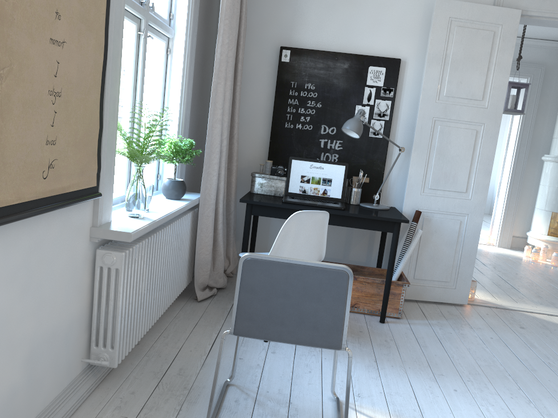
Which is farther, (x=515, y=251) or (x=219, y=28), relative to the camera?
(x=515, y=251)

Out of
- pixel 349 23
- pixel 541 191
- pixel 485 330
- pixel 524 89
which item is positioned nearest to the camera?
pixel 485 330

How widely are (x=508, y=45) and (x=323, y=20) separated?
1419 mm

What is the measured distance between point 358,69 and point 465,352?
222cm

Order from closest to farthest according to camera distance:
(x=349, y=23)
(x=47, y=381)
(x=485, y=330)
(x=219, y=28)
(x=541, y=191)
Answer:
(x=47, y=381) < (x=219, y=28) < (x=485, y=330) < (x=349, y=23) < (x=541, y=191)

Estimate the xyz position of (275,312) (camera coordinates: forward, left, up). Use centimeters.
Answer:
(193, 1, -40)

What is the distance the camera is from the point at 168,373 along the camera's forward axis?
251 cm

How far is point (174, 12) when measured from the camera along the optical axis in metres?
3.20

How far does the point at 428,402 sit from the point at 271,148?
2312 mm

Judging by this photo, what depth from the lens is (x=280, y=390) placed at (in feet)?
8.09

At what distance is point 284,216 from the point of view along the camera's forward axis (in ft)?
11.6

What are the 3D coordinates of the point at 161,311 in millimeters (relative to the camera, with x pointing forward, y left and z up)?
(2919, 684, -597)

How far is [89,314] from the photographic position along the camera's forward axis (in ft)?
7.42

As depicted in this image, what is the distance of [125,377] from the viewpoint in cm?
241

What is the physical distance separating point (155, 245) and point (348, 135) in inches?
78.8

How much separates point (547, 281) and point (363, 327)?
305 centimetres

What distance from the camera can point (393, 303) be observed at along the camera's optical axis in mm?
3677

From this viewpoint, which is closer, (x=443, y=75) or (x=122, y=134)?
(x=122, y=134)

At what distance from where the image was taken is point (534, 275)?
18.4 ft

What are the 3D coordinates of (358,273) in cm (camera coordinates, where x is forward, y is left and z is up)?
(397, -63, -50)

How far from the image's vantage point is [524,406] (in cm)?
260

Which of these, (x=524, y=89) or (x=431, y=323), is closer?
(x=431, y=323)

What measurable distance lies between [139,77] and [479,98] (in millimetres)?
2573
